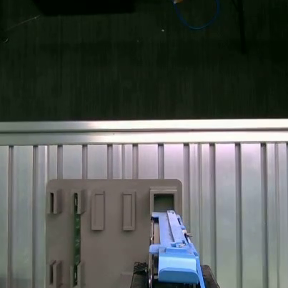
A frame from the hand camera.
the grey fixture plate seen at (110, 267) depth (from camera) (cm): 41.8
the surface at (65, 72) depth (from camera) (cm): 130.7
the surface at (223, 212) depth (from camera) (cm): 42.8
the surface at (271, 266) depth (from camera) (cm): 41.8
the disk seen at (174, 254) depth (from camera) (cm): 12.6
